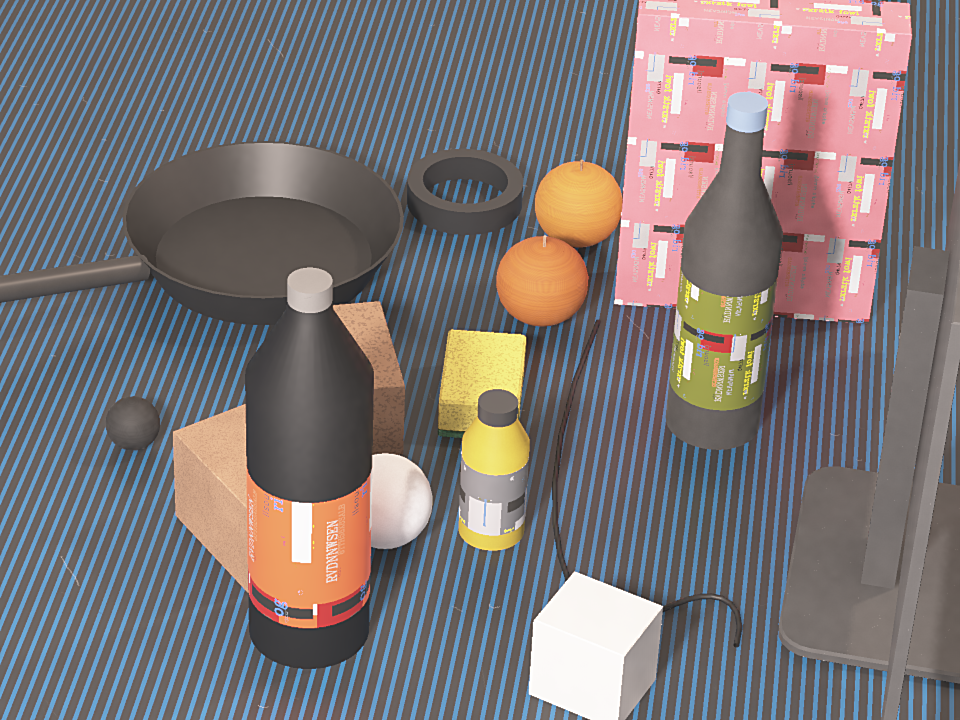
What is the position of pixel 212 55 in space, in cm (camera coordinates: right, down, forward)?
(-25.7, -29.3, 269.2)

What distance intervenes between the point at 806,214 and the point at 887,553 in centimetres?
36.0

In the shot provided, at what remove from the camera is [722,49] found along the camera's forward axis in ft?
7.319

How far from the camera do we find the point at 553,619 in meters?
1.959

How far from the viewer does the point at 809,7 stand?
7.339ft

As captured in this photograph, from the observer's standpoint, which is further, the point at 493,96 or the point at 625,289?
the point at 493,96

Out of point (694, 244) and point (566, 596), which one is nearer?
point (566, 596)

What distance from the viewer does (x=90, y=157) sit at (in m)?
2.540

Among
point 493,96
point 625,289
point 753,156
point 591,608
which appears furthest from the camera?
point 493,96

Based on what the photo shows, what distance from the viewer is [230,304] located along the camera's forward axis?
7.594 ft

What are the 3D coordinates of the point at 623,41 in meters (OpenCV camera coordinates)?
(0.141, -0.312, 2.743)

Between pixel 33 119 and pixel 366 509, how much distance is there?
78.3 centimetres

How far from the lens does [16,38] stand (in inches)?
106.43

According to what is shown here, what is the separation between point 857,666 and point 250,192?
2.485 ft

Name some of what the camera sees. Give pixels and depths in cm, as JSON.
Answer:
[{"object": "pan", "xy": [242, 231], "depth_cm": 244.8}, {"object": "sponge", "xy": [476, 374], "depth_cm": 224.1}]

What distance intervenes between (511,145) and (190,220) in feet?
1.046

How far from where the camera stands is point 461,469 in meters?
2.105

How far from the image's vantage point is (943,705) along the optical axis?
6.589ft
